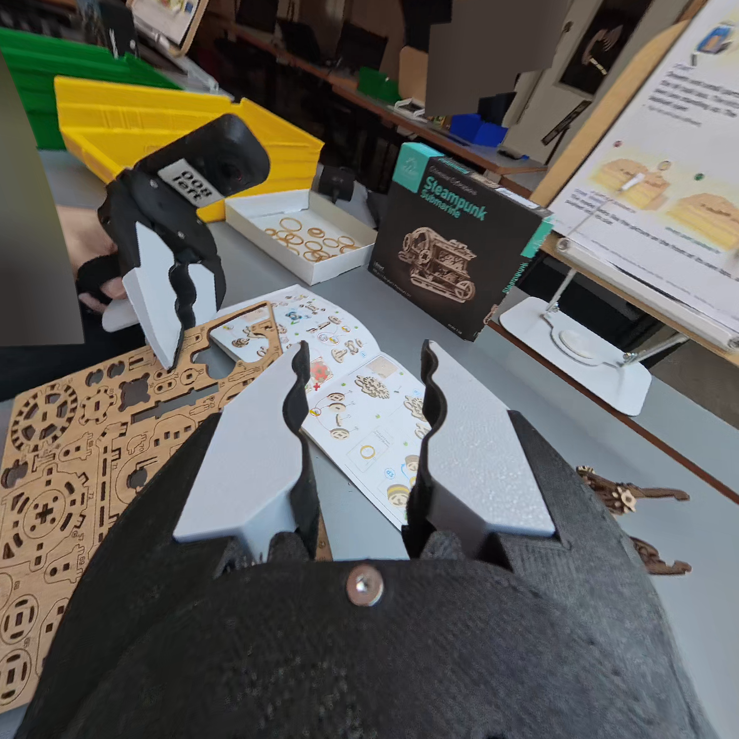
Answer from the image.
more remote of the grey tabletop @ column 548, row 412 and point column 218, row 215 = point column 218, row 215
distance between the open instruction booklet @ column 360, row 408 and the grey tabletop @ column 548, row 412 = 23.9 cm
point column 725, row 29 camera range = 29.1 cm
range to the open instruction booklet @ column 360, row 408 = 30.4 cm
